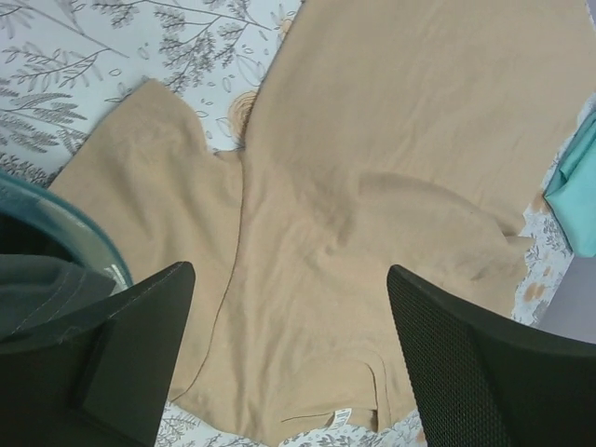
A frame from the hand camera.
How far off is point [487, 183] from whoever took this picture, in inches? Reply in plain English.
Close to 18.2 inches.
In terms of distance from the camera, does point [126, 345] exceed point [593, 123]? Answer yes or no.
No
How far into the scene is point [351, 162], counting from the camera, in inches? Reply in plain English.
The depth is 13.1 inches.
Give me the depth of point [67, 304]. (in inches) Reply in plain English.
Point [67, 304] sits about 6.0 inches away.
